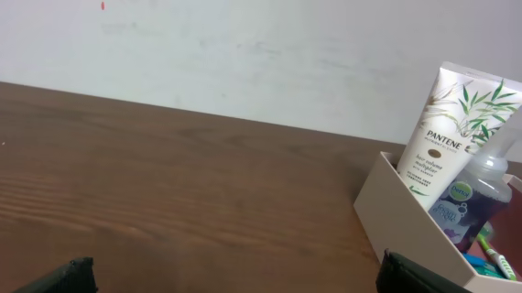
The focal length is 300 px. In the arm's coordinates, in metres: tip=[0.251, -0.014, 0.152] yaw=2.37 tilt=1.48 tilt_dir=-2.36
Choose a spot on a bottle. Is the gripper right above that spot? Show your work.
Bottle: at (476, 196)
Going straight down, the gripper lands: below the picture
Gap right in the picture: about 0.297 m
Gap up in the picture: about 0.202 m
Picture right, in the arm's axes = (cos(yaw), sin(yaw)) = (cos(2.37), sin(2.37)) = (-0.717, 0.697)
Picture up, in the arm's axes = (-sin(yaw), cos(yaw)) = (-0.697, -0.717)
Move = gap right * picture right + gap up * picture up = 0.297 * (-0.717, 0.697) + 0.202 * (-0.697, -0.717) = (-0.354, 0.062) m
New position = tip + move = (0.251, -0.014) + (-0.354, 0.062) = (-0.103, 0.048) m
Distance to move = sqrt((-0.354)^2 + 0.062^2) = 0.359 m
Lined up (within 0.02 m)? 0.359 >= 0.02, so no
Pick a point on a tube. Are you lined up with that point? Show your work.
Tube: at (473, 101)
Going straight down, the gripper lands: below the picture
Gap right in the picture: about 0.231 m
Gap up in the picture: about 0.209 m
Picture right, in the arm's axes = (cos(yaw), sin(yaw)) = (cos(2.37), sin(2.37)) = (-0.717, 0.697)
Picture up, in the arm's axes = (-sin(yaw), cos(yaw)) = (-0.697, -0.717)
Move = gap right * picture right + gap up * picture up = 0.231 * (-0.717, 0.697) + 0.209 * (-0.697, -0.717) = (-0.311, 0.011) m
New position = tip + move = (0.251, -0.014) + (-0.311, 0.011) = (-0.060, -0.003) m
Distance to move = sqrt((-0.311)^2 + 0.011^2) = 0.311 m
Lined up (within 0.02 m)? 0.311 >= 0.02, so no
